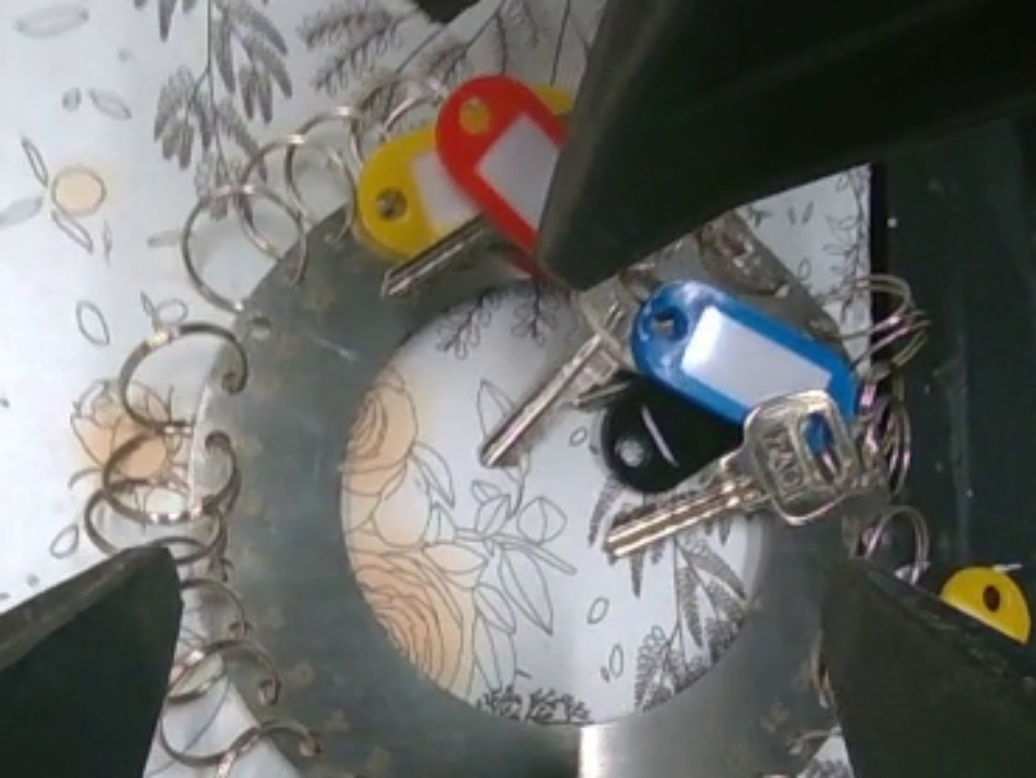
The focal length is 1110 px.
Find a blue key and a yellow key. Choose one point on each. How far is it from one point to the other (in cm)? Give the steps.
Blue key: at (706, 344), depth ≈ 21.9 cm
Yellow key: at (981, 591), depth ≈ 23.8 cm
Difference across the image ≈ 8.2 cm
Depth difference = 23.8 − 21.9 = 1.9 cm
Distance = √(difference across the image² + depth difference²) = √(8.2² + 1.9²) = 8.4 cm
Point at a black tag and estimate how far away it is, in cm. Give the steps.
Location: (661, 436)
Opposite edges: (604, 415), (704, 467)
Apparent span = √((704 − 604)² + (467 − 415)²) = 113 px
Actual span ≈ 2.3 cm
Depth = focal length × actual span ÷ apparent span = 1110 × 2.3 ÷ 113 = 22.6 cm
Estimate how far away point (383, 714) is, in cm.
19.8
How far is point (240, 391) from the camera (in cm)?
20.3
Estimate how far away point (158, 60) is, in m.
0.212
